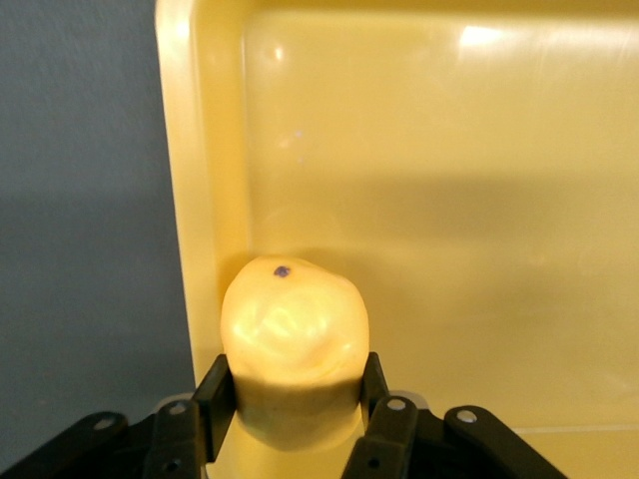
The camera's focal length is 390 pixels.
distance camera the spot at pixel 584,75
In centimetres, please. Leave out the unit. 16.7
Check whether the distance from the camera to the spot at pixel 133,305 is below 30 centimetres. yes
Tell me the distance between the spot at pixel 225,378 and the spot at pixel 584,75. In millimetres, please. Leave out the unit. 195
